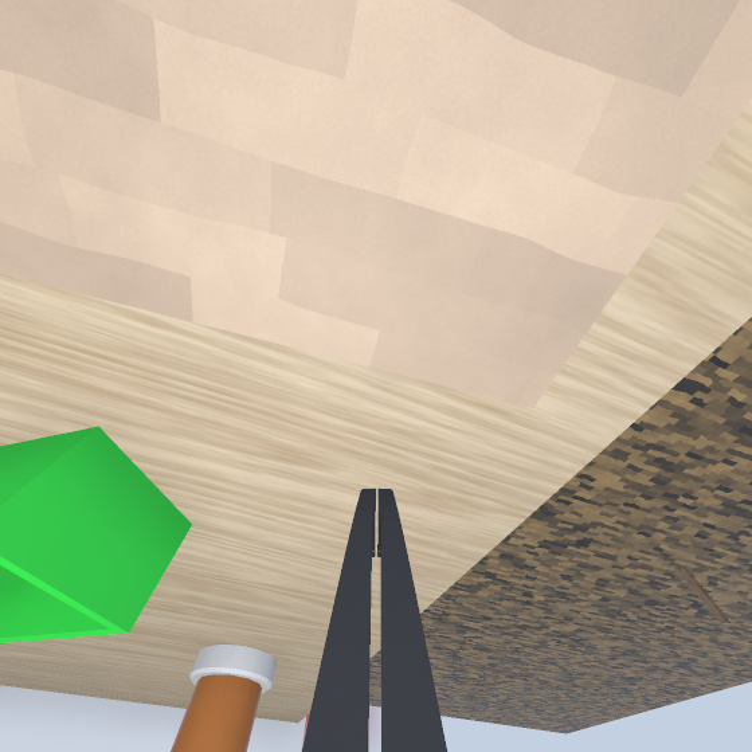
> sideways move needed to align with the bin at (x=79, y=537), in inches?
5.6 in left
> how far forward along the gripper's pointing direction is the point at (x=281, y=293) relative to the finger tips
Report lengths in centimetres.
3.3 cm
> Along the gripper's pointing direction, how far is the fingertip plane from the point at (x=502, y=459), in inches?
1.1 in
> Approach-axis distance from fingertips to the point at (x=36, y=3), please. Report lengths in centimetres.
3.8 cm
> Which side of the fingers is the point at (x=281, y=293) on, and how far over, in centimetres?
3.9 cm left
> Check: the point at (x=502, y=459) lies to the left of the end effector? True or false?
False
